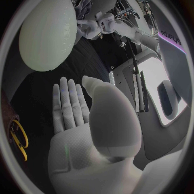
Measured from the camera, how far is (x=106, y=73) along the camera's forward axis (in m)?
2.489

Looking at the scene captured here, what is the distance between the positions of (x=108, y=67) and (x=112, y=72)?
33.9 cm

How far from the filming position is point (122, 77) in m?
2.038

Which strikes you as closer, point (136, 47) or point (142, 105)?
point (142, 105)

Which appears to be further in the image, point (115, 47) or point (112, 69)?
point (112, 69)

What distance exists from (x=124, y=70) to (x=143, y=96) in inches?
84.59

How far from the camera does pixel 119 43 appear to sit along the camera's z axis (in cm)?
163.3

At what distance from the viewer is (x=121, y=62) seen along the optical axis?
8.076ft

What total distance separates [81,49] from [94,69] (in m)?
0.624

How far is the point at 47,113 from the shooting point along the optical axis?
1.311 ft

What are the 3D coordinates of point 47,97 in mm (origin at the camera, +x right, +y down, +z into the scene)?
(-502, 4, 433)

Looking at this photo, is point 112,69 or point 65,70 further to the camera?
point 112,69

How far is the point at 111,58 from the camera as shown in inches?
97.83

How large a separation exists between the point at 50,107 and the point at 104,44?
9.234 feet

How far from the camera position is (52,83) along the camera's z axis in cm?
51.4

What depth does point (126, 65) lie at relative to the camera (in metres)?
2.201

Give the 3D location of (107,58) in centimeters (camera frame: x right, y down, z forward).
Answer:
(63.1, -156.8, 251.7)
